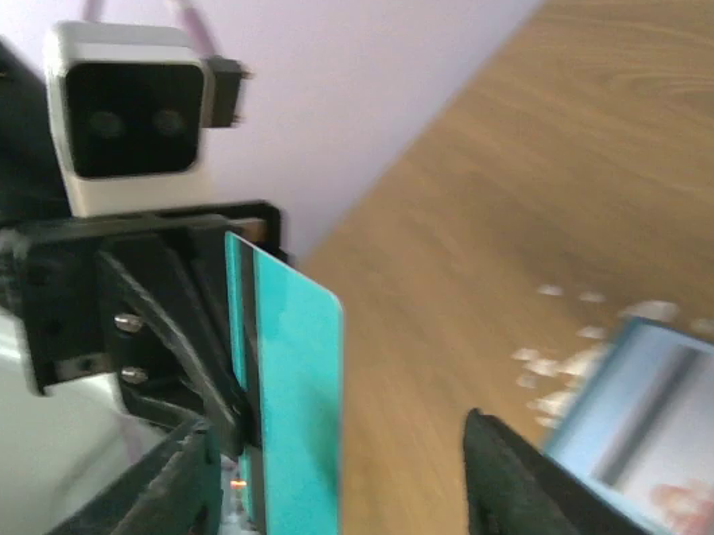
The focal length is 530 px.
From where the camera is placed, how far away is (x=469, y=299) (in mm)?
439

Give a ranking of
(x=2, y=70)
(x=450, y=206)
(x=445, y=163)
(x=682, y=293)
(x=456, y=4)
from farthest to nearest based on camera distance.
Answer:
(x=456, y=4) → (x=445, y=163) → (x=450, y=206) → (x=682, y=293) → (x=2, y=70)

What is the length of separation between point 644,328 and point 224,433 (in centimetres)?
26.9

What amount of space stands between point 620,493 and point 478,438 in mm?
220

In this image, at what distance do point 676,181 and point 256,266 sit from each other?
340mm

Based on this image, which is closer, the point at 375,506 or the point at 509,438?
the point at 509,438

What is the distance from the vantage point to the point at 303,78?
65.8 cm

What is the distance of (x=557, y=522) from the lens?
6.1 centimetres

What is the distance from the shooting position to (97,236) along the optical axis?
16.8 cm

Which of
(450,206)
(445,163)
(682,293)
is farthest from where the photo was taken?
(445,163)

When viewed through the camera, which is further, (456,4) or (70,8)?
(456,4)

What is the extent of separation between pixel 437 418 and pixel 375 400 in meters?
0.075

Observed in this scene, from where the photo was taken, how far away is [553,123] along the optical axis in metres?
0.488

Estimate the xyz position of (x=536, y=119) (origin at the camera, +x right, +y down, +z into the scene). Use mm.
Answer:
(172, -142, 508)

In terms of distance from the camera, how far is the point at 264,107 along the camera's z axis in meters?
0.664

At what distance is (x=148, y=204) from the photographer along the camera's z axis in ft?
0.630

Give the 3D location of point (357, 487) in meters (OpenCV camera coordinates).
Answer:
(0.000, 0.172, 0.412)

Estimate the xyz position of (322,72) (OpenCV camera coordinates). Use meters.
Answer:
(-0.043, -0.245, 0.659)

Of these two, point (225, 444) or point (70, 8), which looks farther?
point (70, 8)

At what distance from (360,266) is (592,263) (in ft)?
0.913

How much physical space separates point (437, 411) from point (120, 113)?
1.030ft

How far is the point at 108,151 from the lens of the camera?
16.6cm

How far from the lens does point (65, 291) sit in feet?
0.561
